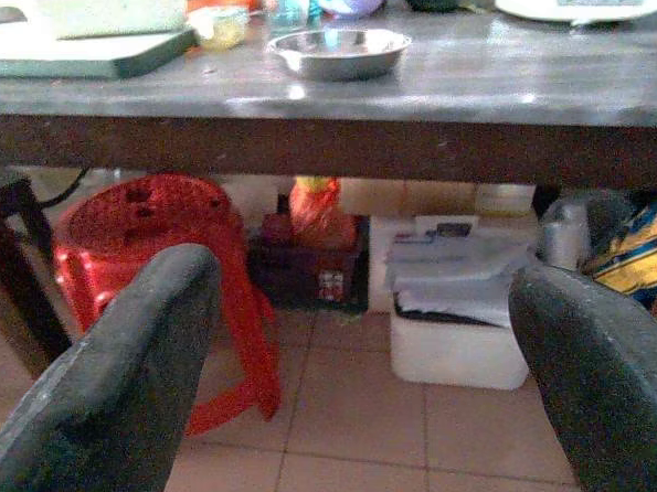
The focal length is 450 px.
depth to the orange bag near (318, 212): 107 cm
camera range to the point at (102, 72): 49 cm
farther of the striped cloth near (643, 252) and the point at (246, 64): the striped cloth near (643, 252)
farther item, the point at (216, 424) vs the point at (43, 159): the point at (216, 424)
